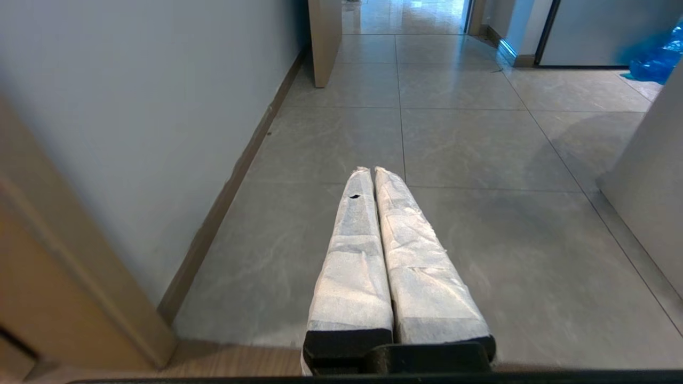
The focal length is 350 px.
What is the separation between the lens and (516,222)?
1096mm

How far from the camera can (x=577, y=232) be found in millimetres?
1054

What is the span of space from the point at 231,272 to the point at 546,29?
207.7 centimetres

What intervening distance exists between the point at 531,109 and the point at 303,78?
48.15 inches

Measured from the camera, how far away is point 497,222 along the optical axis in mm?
1094

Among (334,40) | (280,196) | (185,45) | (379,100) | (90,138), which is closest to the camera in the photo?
(90,138)

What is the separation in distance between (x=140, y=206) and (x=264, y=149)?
0.741m

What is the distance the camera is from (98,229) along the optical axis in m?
0.581

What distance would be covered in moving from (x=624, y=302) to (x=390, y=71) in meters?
1.638

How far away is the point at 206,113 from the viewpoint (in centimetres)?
102.4

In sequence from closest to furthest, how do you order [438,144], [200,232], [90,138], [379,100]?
[90,138] → [200,232] → [438,144] → [379,100]

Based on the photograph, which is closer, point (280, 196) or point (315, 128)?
point (280, 196)

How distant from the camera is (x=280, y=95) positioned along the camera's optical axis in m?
1.761

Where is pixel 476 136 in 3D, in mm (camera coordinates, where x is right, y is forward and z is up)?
(580, 1491, 262)

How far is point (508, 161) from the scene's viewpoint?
4.418 ft

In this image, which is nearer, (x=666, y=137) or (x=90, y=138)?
(x=90, y=138)

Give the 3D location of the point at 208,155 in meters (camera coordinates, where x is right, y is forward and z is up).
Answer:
(-0.398, 1.043, 0.127)

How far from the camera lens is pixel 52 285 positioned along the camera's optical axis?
0.565 m

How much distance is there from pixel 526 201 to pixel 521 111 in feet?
2.229

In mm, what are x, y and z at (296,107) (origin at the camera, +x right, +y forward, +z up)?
(-221, 1737, 450)

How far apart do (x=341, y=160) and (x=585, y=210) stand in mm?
852

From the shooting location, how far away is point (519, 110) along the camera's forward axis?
165.9 cm

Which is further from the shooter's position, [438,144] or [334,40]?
[334,40]
